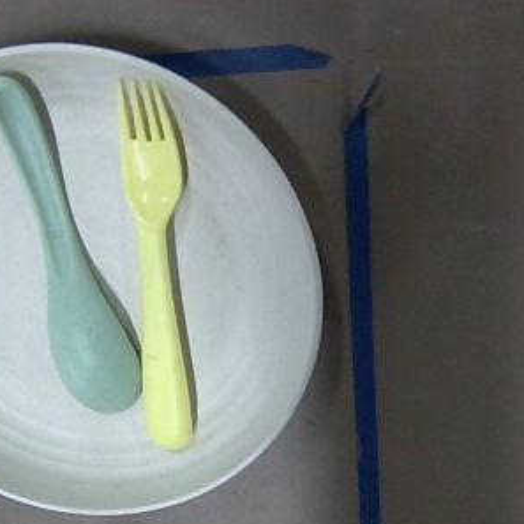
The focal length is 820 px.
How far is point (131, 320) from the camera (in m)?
0.349
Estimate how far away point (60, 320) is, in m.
0.347
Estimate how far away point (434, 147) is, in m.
0.327
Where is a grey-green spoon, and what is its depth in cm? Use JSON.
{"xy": [94, 351], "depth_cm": 35.0}
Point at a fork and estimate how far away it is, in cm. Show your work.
Pixel: (152, 166)
Edge pixels: (145, 81), (179, 448)
Span in the image = √((179 − 145)² + (448 − 81)²) = 369 px
Actual span ≈ 15.4 cm
Depth = focal length × actual span ÷ span in the image = 820 × 15.4 ÷ 369 = 34.2 cm
